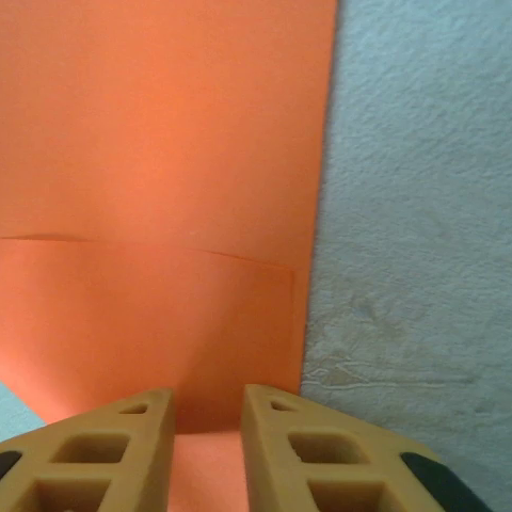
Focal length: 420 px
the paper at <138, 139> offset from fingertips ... Left 1.6 cm, up 5.4 cm and forward 2.4 cm
